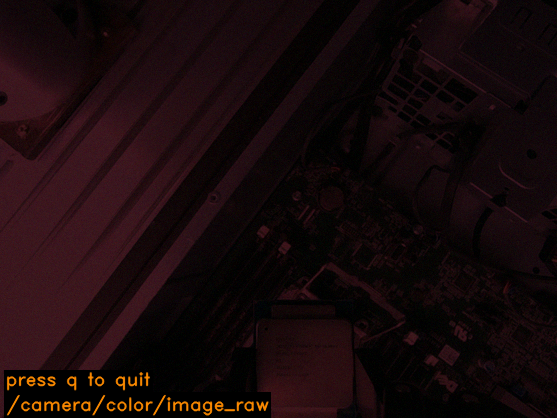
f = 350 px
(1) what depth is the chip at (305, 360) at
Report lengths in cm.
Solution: 14.1
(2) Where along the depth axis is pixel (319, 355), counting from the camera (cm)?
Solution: 14.1
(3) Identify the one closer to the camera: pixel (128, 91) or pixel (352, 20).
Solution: pixel (352, 20)
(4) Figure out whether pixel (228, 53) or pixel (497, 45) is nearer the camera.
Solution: pixel (497, 45)
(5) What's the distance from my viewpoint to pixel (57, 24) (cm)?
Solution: 28.1
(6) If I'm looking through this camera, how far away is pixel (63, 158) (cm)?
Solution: 30.9
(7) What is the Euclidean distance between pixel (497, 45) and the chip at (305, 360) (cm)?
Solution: 21.1
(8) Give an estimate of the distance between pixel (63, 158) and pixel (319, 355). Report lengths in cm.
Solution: 29.1
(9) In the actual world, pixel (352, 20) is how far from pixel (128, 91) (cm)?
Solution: 24.4
